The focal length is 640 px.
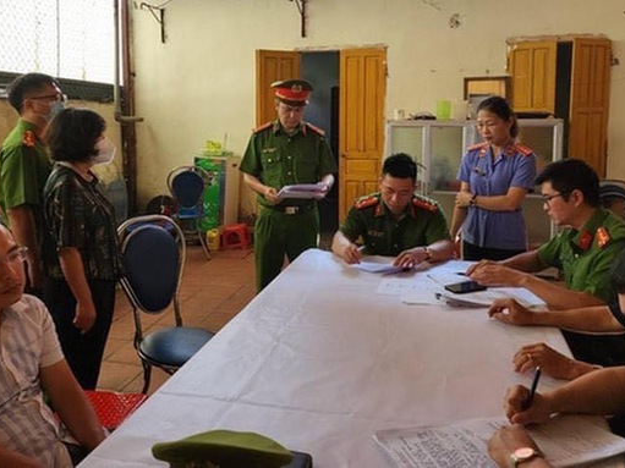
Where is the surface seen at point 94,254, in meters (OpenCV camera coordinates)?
(-0.79, 0.08, 2.31)

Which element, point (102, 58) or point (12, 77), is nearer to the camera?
point (12, 77)

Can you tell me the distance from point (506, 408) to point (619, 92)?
602 centimetres

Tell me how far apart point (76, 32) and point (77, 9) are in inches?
9.3

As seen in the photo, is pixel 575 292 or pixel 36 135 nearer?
pixel 575 292

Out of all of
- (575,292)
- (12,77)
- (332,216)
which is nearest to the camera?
(575,292)

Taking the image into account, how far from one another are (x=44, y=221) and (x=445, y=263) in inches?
65.0

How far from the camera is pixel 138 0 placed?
7572mm

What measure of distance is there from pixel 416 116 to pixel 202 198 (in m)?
2.39

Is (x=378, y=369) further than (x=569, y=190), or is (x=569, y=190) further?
(x=569, y=190)

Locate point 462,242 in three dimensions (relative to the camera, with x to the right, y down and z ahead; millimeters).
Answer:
(825, 47, 3537)

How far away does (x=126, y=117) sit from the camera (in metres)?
7.54

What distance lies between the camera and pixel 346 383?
5.05 feet

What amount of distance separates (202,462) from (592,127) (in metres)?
6.35

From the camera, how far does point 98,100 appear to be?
282 inches

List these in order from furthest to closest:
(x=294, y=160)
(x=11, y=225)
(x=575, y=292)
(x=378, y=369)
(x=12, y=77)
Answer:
(x=12, y=77) → (x=294, y=160) → (x=11, y=225) → (x=575, y=292) → (x=378, y=369)

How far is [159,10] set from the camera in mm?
7594

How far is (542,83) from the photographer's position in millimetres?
6368

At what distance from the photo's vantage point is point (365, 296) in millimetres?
2281

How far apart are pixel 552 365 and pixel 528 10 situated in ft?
19.0

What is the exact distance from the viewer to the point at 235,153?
300 inches

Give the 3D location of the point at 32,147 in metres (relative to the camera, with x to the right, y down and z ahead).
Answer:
(-1.10, -0.34, 2.53)

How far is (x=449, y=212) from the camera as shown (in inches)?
253
